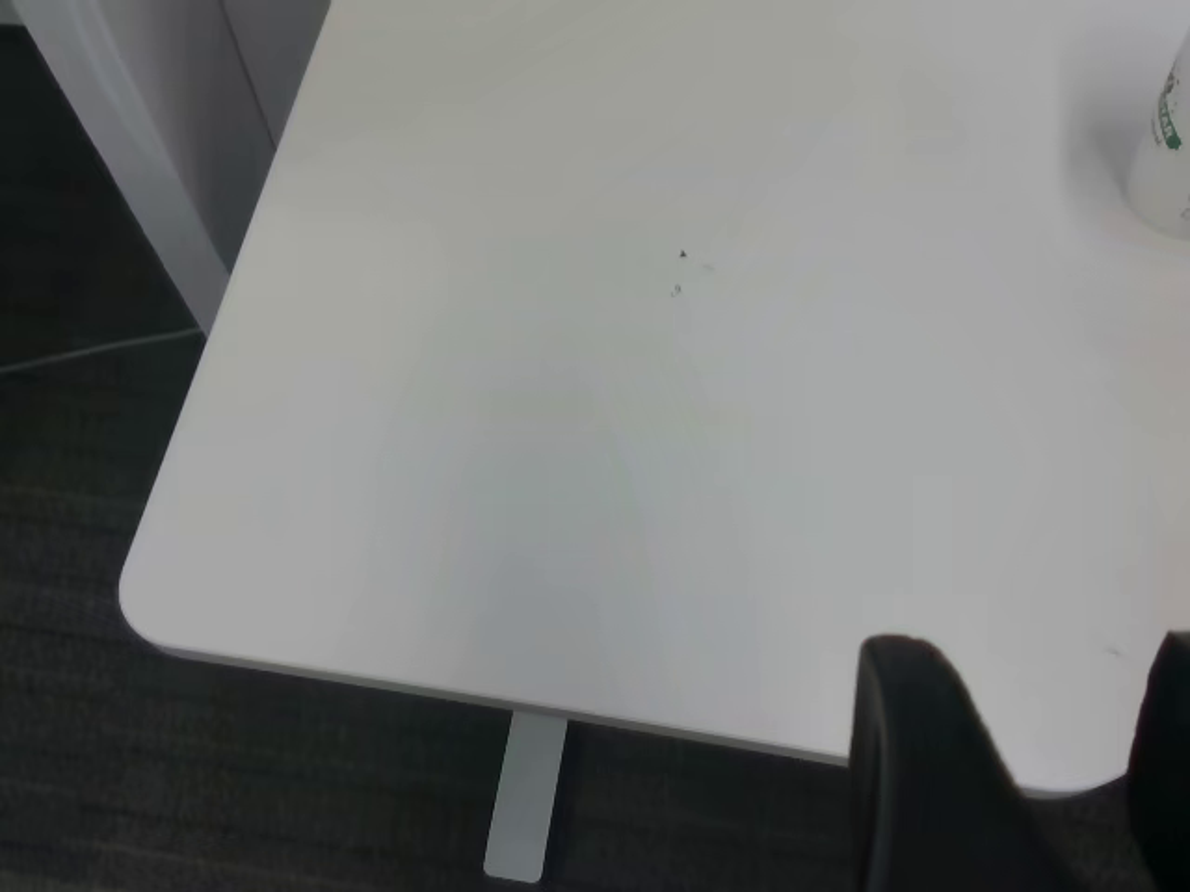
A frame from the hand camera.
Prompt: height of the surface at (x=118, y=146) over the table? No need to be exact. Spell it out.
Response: Five centimetres.

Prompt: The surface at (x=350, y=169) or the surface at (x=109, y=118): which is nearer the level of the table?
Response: The surface at (x=350, y=169).

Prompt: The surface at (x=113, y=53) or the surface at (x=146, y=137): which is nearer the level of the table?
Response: The surface at (x=146, y=137).

